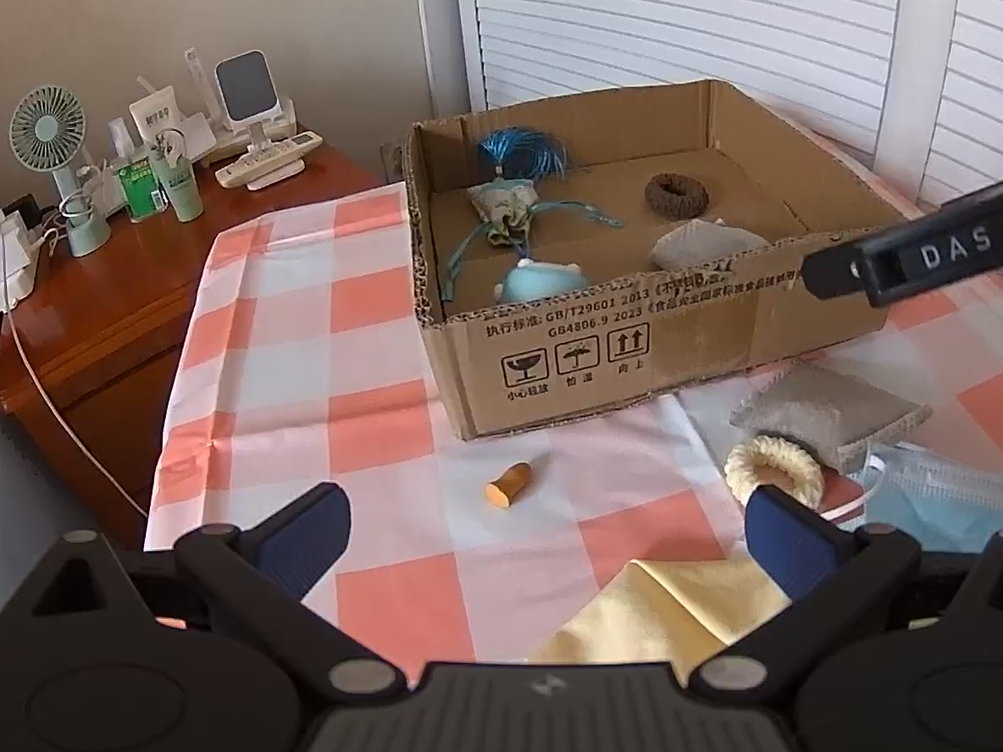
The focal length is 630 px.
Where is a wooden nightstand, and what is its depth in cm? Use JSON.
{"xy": [100, 324], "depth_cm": 50.4}
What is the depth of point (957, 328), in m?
0.34
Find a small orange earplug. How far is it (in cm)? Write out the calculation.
Pixel: (505, 489)
Opposite edges: (490, 501), (531, 470)
Apparent span = √((531 - 490)² + (501 - 470)²) = 51 px
Actual span ≈ 2.4 cm
Distance = focal length × actual span / apparent span = 630 × 2.4 / 51 = 29.6 cm
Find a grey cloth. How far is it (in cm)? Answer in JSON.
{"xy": [830, 412], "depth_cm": 27.6}
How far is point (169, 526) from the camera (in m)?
0.28
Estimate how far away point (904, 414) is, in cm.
26.5
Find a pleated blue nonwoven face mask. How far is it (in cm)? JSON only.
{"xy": [947, 504], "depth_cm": 21.2}
